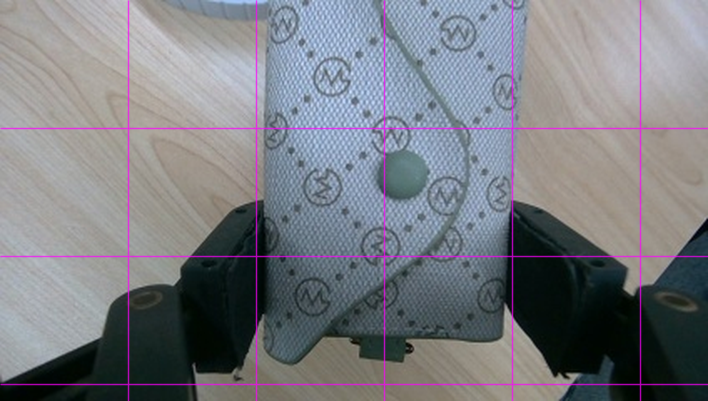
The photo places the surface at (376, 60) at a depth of 3.0 inches.
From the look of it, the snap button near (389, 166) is 3.1 inches from the camera.
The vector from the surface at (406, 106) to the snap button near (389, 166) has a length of 0.5 inches.
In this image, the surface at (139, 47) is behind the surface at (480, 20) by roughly 3.8 inches.
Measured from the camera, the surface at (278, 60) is 3.1 inches away.
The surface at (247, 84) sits 7.2 inches from the camera.
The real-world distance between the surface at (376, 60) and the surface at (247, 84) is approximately 4.9 inches.
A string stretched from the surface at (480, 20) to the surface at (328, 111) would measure 1.5 inches.
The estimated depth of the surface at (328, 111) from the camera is 3.1 inches.
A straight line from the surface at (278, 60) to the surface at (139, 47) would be 5.3 inches long.
